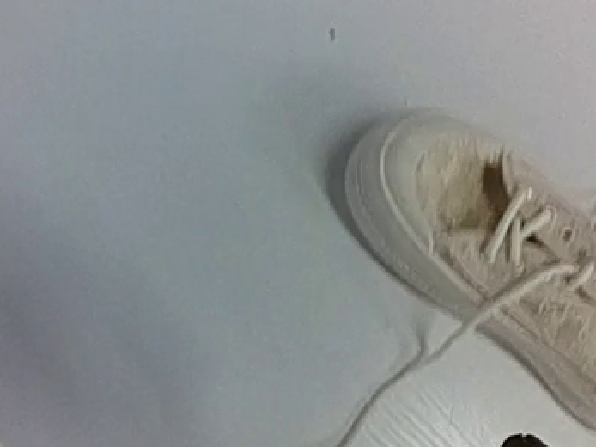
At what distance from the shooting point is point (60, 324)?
31.5 centimetres

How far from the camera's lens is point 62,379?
308mm

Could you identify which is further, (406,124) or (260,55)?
(260,55)

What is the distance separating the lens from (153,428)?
0.304 meters

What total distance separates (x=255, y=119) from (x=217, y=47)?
58 millimetres

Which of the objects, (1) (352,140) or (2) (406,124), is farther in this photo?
(1) (352,140)

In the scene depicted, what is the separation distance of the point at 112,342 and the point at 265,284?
0.305ft

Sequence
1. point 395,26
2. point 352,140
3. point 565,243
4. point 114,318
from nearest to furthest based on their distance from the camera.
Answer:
point 565,243 < point 114,318 < point 352,140 < point 395,26

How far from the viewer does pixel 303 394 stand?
315mm

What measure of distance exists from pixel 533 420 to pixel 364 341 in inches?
4.51

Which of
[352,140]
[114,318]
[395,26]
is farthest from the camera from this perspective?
[395,26]

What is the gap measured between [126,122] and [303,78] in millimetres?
115

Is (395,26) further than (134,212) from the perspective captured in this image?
Yes

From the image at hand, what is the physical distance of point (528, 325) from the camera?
0.281 metres

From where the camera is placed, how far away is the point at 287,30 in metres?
0.372

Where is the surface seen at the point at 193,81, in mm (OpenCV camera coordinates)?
(-66, -89, 358)

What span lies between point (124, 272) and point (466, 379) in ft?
0.675

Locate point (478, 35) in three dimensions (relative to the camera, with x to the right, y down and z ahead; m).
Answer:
(0.127, -0.129, 0.381)

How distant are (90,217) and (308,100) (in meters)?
0.152

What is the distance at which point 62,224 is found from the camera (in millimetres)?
330

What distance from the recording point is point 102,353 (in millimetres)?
313

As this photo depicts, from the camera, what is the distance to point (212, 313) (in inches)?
12.71

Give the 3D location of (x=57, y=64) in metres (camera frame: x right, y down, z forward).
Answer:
(-0.160, -0.105, 0.357)
